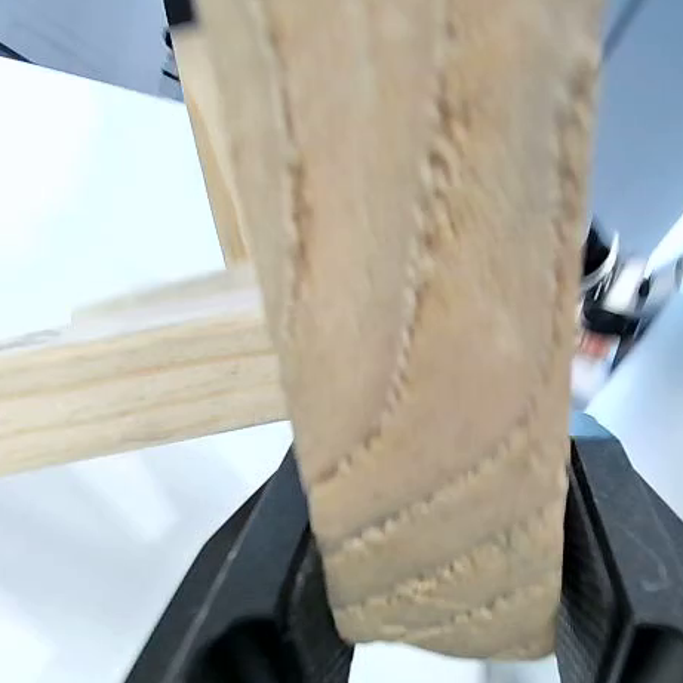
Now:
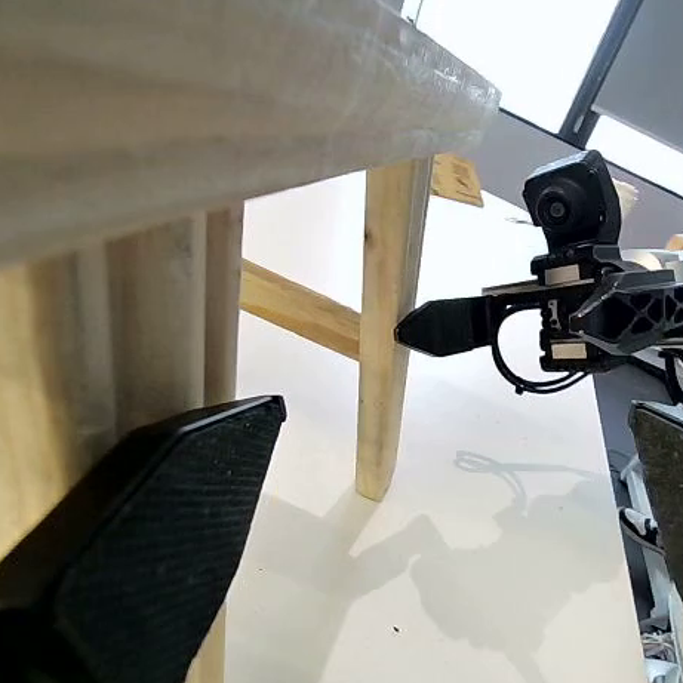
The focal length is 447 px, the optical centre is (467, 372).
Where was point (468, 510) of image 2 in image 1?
hidden
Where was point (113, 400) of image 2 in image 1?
moved
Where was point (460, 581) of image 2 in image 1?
hidden
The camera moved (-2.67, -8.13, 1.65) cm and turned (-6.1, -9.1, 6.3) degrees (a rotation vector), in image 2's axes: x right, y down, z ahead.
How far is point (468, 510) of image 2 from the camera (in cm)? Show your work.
Match in image 1: hidden, so can't triangulate
Estimated depth ≈ 31.7 cm
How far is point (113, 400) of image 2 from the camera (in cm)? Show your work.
Match in image 1: it moved, so can't triangulate
Estimated depth ≈ 6.4 cm
